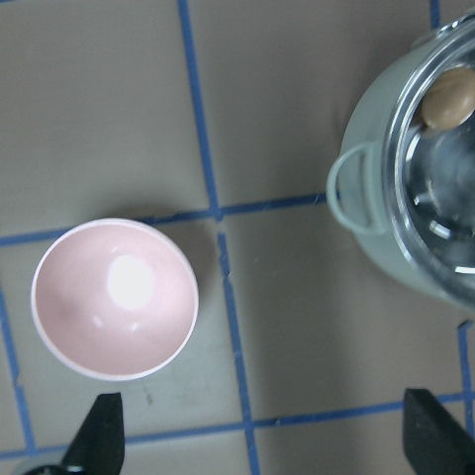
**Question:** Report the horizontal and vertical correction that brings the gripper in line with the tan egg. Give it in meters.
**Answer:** 0.186 to the right and 0.153 up

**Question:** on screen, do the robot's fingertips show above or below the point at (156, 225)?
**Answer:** below

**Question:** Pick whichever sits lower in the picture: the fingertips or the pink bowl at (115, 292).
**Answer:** the fingertips

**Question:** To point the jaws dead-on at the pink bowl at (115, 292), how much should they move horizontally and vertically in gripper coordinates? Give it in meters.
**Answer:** 0.127 to the left and 0.032 down

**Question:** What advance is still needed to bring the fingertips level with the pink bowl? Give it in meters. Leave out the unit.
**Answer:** 0.316

